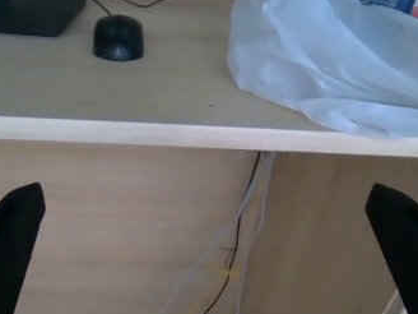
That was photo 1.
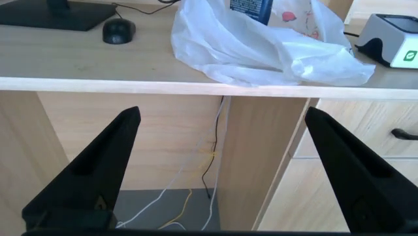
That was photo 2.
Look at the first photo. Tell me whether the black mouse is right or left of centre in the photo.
left

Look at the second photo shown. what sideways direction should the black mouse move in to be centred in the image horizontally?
right

